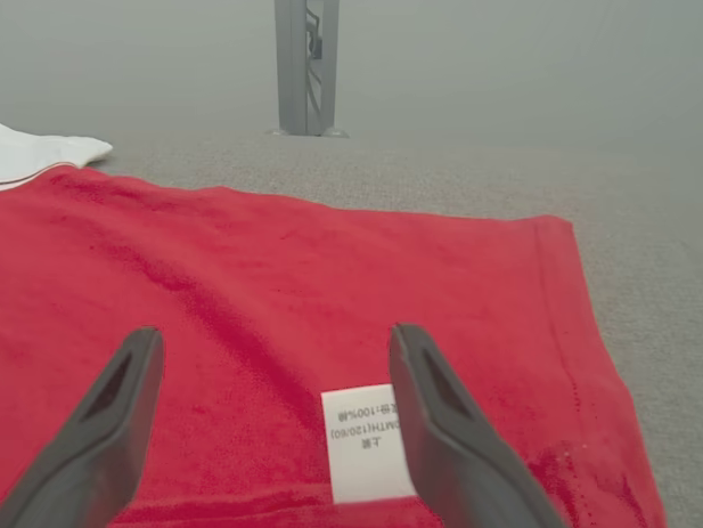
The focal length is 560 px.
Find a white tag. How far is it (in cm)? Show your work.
Position in the image: (362, 421)
Edges: (360, 388), (374, 500)
Span in pixels = √((374 - 360)² + (500 - 388)²) = 113 px
Actual span ≈ 3.1 cm
Distance from the camera = focal length · actual span / span in pixels = 560 · 3.1 / 113 = 15.4 cm
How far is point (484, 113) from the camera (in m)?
0.66
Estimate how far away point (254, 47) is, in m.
0.67
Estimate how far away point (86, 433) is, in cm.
8.0
